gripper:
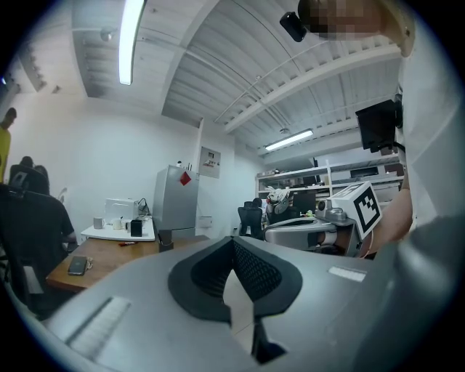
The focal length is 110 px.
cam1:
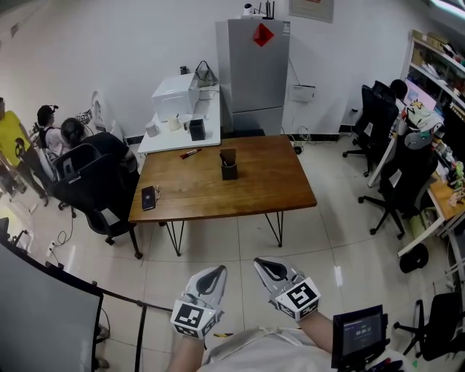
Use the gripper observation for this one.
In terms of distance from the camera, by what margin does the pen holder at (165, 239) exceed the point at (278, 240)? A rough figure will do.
0.4 meters
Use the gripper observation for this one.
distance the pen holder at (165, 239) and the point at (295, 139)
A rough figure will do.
2.7 meters
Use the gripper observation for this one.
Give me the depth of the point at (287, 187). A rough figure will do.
2.8 meters
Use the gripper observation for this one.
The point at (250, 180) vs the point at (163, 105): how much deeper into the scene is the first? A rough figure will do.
1.8 meters
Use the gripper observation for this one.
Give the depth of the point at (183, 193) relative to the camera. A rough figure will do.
1.4 meters
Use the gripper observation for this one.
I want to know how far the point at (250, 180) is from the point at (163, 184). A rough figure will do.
2.5 meters
